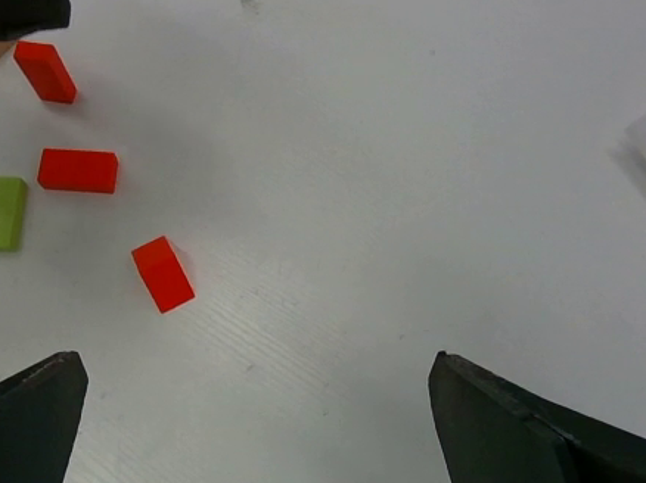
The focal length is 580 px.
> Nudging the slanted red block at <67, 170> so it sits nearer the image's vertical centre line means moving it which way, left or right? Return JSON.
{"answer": "right"}
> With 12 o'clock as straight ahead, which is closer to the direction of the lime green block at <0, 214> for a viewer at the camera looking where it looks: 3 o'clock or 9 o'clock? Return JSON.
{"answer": "9 o'clock"}
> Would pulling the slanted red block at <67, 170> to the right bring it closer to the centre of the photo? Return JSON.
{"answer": "yes"}
